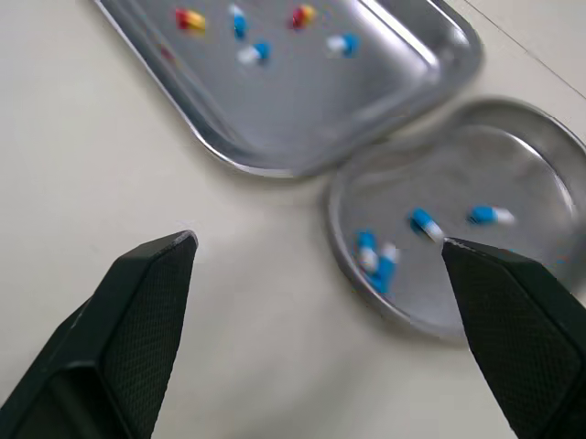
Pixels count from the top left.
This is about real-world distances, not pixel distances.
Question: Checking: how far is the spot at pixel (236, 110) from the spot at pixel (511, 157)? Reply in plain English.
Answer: Taking depth into account, the spot at pixel (236, 110) and the spot at pixel (511, 157) are 166mm apart.

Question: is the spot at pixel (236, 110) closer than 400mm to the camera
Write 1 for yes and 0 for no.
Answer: 1

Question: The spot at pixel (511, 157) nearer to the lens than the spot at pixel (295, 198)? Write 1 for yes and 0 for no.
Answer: 0

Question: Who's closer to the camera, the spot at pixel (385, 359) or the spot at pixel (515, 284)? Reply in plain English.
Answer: Comparing the spot at pixel (385, 359) and the spot at pixel (515, 284), the smaller distance from the camera belongs to the spot at pixel (515, 284).

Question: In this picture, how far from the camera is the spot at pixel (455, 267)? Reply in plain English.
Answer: The camera sees the spot at pixel (455, 267) at a depth of 96mm.

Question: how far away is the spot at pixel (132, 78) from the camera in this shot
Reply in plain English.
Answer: The camera is separated from the spot at pixel (132, 78) by 204mm.

